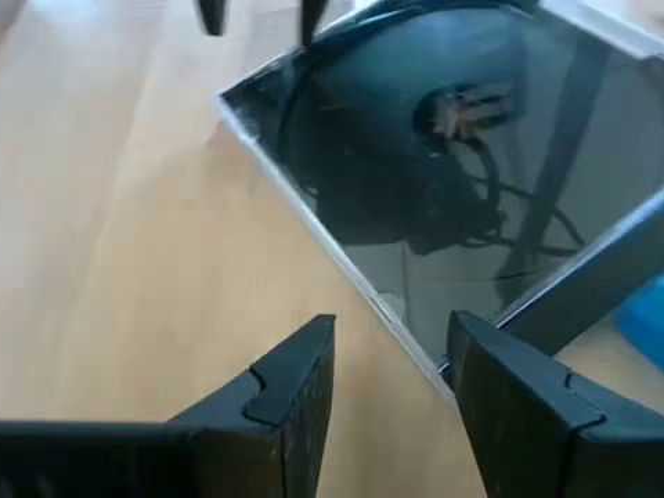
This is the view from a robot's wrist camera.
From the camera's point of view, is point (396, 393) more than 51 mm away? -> yes
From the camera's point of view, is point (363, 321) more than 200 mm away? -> no
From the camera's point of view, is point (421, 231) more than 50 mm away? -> yes
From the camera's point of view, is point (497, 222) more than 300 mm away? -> no
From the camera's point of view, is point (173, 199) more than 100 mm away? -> yes
